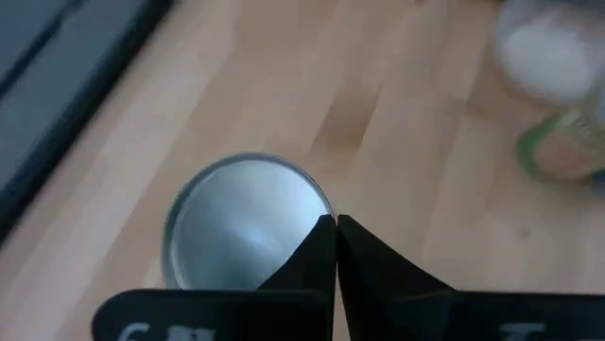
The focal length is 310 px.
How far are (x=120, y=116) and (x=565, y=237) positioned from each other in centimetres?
48.1

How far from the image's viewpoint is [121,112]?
0.344m

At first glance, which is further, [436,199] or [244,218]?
[436,199]

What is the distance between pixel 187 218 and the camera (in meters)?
0.127

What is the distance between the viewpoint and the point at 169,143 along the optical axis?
0.332m

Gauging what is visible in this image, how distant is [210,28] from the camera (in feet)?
1.245

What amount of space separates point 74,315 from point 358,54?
0.397 meters

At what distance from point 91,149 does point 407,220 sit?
34.3cm

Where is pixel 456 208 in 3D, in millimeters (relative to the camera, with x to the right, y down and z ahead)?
(151, 35, 304)

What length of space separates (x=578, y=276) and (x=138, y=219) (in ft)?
1.398

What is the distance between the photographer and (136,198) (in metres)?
0.313

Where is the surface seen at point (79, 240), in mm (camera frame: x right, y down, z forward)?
(-223, 66, 300)

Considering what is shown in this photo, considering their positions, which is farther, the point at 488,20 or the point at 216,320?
the point at 488,20

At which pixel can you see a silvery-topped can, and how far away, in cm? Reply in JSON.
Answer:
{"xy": [248, 220], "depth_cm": 12.6}

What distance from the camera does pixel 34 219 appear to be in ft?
1.005

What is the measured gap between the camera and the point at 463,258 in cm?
29.0

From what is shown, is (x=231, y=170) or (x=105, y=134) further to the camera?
(x=105, y=134)

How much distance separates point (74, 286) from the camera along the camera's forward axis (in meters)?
0.286
